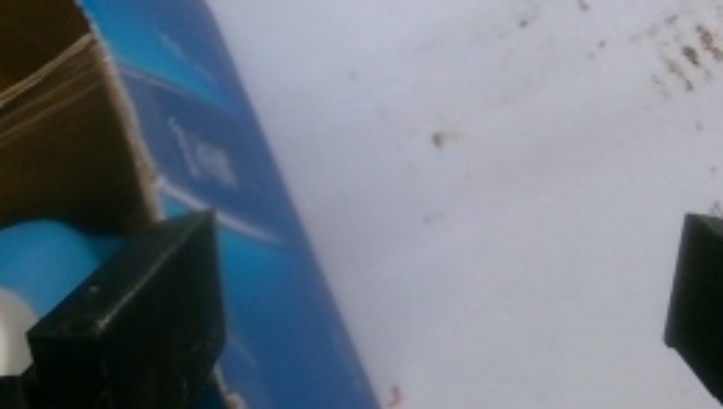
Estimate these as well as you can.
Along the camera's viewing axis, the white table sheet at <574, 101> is 31 cm out.
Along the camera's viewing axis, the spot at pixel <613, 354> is 29 cm out.
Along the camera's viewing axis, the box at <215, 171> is 22 cm out.
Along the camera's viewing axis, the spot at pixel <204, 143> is 22 cm out.
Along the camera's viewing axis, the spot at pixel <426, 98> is 32 cm out.
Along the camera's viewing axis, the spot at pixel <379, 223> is 32 cm out.
